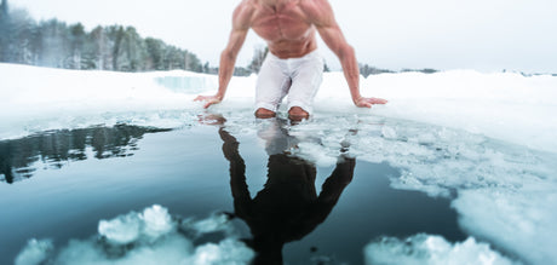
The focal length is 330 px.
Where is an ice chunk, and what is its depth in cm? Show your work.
Pixel: (121, 229)
Edges: (98, 232), (141, 226)
Size in pixels = √((141 - 98)² + (232 - 226)²) = 43 px
Real size ≈ 10.3 cm
Distance from the camera = focal length × real size / size in pixels = 330 × 10.3 / 43 = 79.0 cm
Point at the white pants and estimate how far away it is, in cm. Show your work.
Pixel: (290, 81)
Edges: (256, 94), (322, 68)
Size in pixels = √((322 - 256)² + (94 - 68)²) = 71 px
Real size ≈ 45.2 cm
Distance from the camera = focal length × real size / size in pixels = 330 × 45.2 / 71 = 210.1 cm
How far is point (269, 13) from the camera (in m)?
1.77
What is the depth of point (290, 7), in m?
1.72
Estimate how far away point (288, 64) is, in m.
2.11
